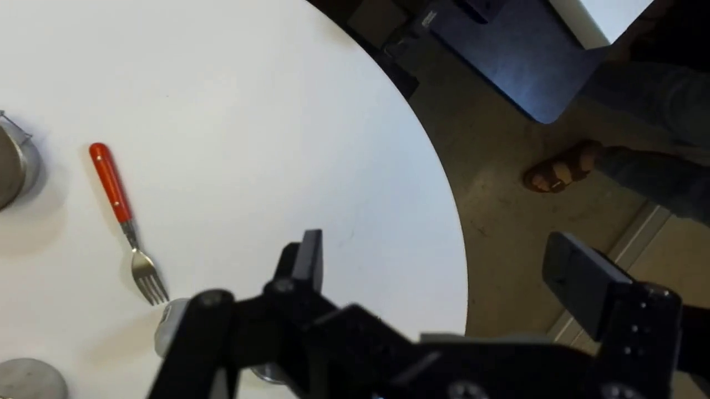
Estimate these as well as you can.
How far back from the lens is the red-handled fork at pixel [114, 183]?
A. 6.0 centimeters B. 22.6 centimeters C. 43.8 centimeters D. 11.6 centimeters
C
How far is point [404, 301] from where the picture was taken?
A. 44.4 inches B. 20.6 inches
B
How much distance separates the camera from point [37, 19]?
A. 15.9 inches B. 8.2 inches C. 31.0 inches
A
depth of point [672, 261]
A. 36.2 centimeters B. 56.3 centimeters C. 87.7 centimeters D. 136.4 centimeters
D
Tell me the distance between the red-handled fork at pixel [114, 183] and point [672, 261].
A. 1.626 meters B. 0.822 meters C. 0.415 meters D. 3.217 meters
A
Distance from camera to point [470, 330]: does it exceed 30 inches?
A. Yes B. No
A
